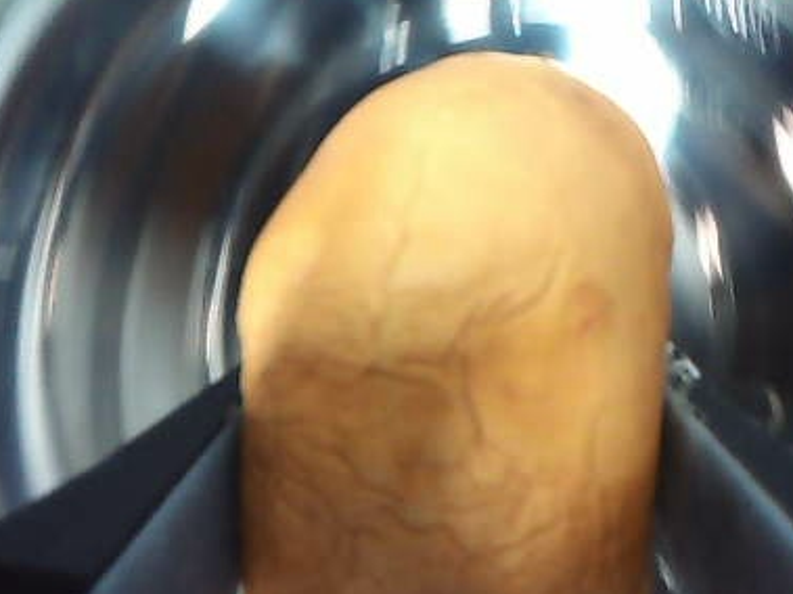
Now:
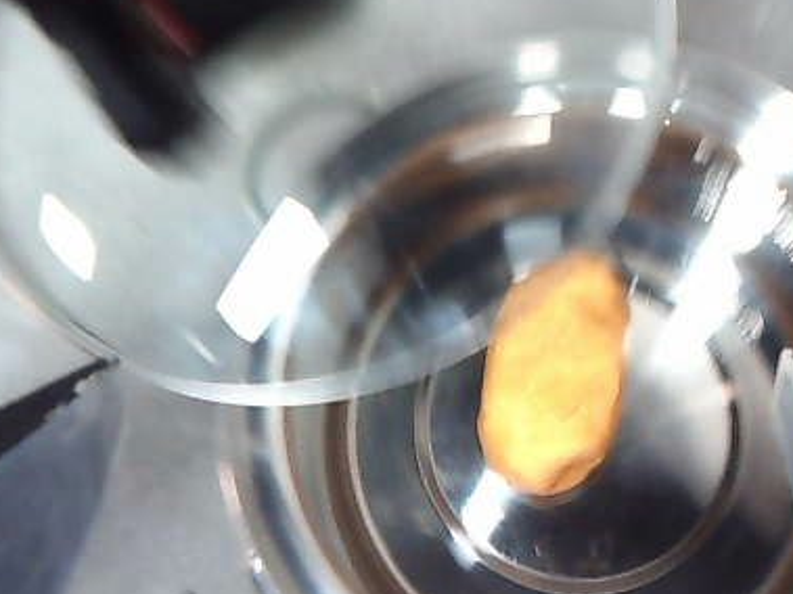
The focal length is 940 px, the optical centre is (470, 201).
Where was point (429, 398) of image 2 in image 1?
hidden
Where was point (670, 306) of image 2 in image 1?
hidden
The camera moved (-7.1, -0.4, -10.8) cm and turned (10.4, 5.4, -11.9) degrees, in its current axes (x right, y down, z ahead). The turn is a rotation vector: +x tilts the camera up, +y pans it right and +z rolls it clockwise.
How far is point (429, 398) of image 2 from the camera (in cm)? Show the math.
In image 1: hidden, so can't triangulate
Estimated depth ≈ 37.6 cm
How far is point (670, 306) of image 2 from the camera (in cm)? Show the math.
In image 1: hidden, so can't triangulate
Estimated depth ≈ 40.1 cm
